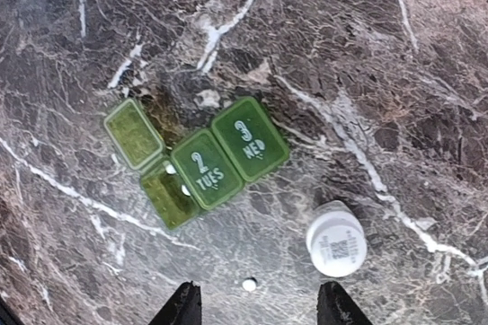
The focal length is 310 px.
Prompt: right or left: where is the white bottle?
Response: Right.

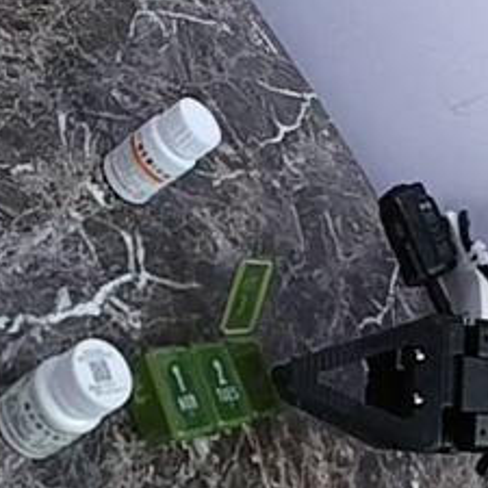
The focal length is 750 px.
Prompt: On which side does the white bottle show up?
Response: Left.

